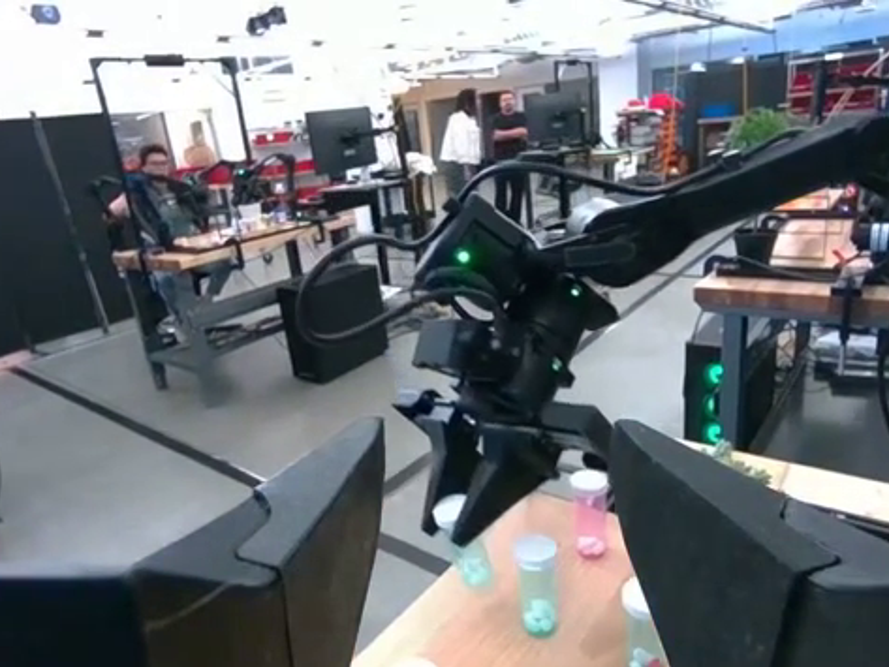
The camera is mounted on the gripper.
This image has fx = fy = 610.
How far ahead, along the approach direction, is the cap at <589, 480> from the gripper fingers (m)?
approx. 0.285m

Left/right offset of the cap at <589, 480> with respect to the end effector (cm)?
right by 8.8cm

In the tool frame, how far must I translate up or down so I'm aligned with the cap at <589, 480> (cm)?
down by 18.9cm

